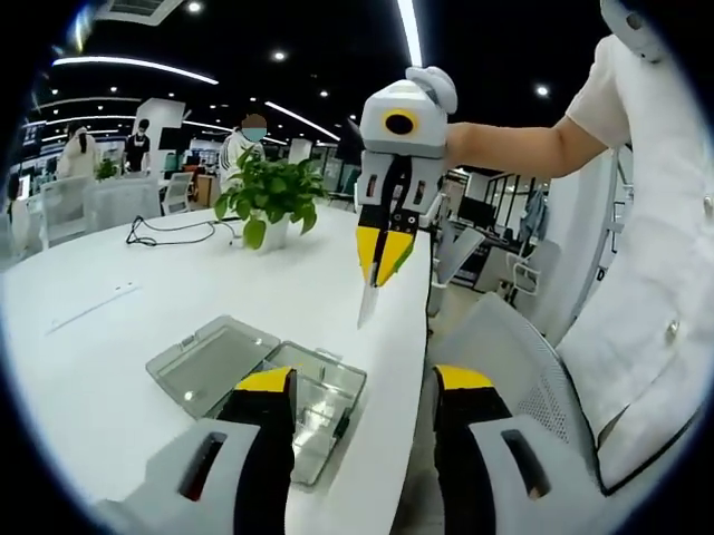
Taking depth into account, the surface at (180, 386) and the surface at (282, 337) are 18.9 centimeters apart.
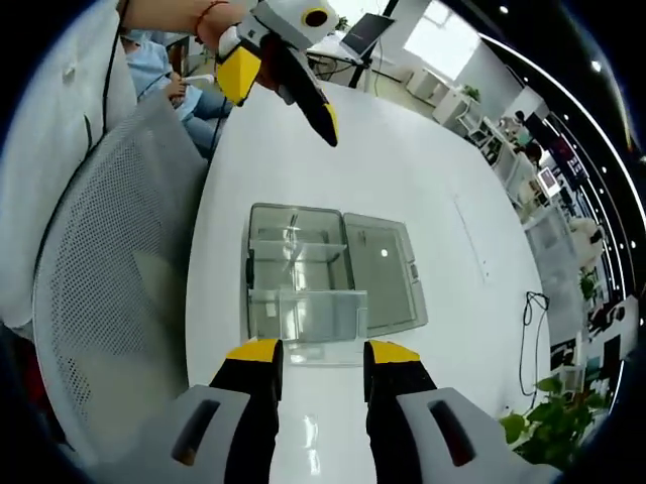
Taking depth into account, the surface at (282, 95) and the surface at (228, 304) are 24.9 centimeters apart.
